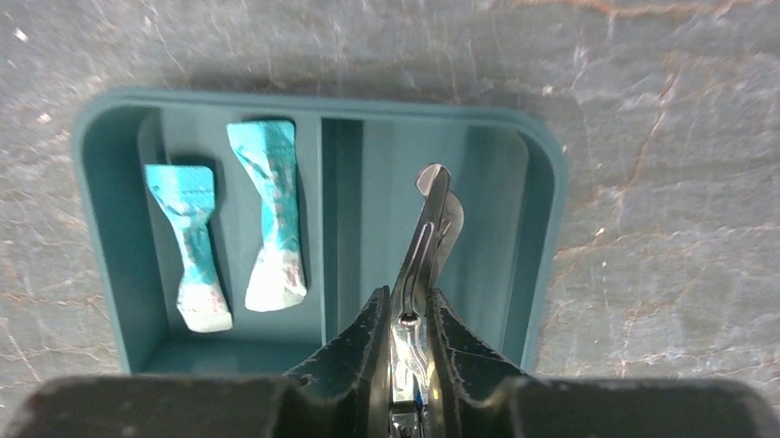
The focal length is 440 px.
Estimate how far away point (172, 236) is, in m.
0.172
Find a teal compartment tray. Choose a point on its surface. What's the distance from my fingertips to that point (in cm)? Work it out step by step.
Where the fingertips would meet: at (408, 297), depth ≈ 15.0 cm
Teal compartment tray: at (369, 142), depth ≈ 16.0 cm
Forward = object depth − fingertip depth = 16.0 − 15.0 = 1.0 cm
Right of the fingertips ≈ -1.4 cm
Down from the fingertips ≈ -5.4 cm
Distance = √(forward² + right² + down²) = √(1.0² + (-1.4)² + (-5.4)²) = 5.7 cm
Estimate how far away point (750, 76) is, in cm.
15.1
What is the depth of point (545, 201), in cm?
14.6
